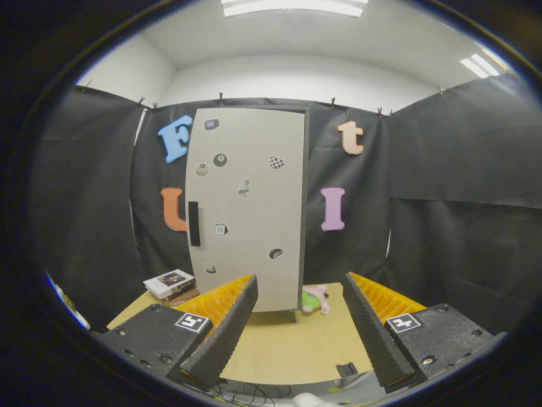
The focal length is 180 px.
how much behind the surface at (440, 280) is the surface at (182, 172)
0.499 meters
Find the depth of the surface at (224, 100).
1.039 meters
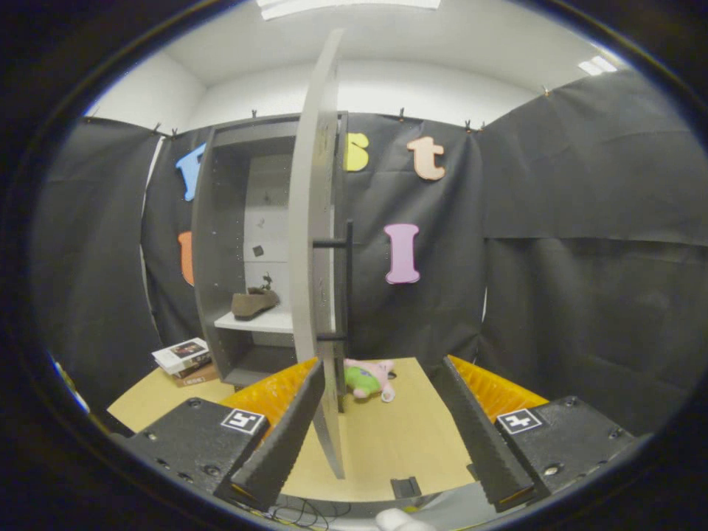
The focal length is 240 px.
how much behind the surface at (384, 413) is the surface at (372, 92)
0.444 meters
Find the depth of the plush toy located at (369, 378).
0.694 meters
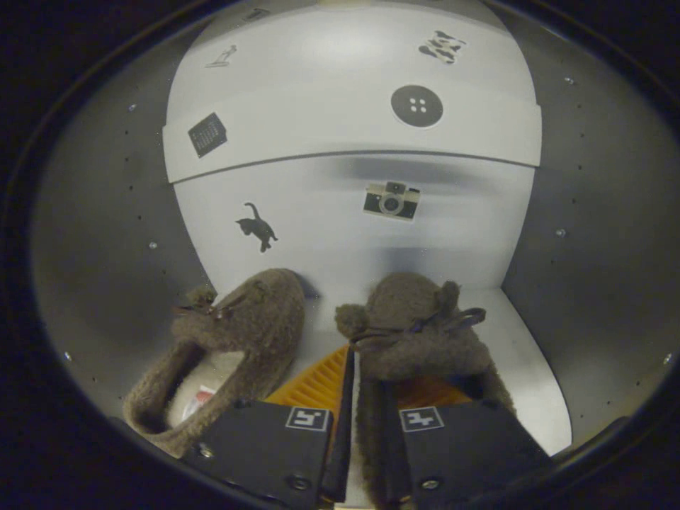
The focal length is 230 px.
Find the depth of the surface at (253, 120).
0.143 meters
